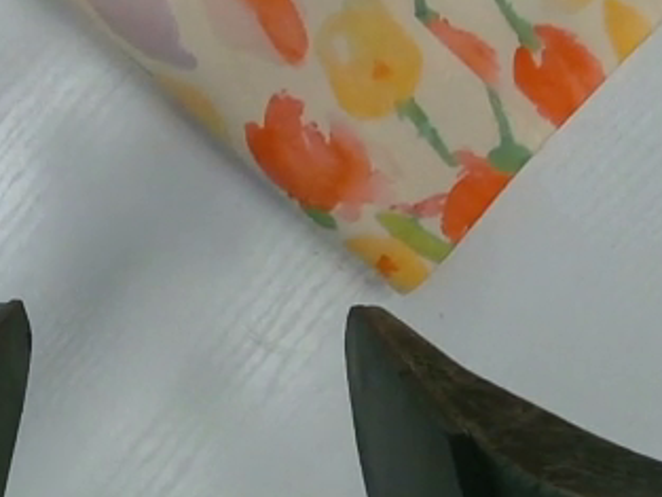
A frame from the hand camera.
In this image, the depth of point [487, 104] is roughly 0.24 m.
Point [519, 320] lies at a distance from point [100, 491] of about 0.14 m.
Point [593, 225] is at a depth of 0.26 m.
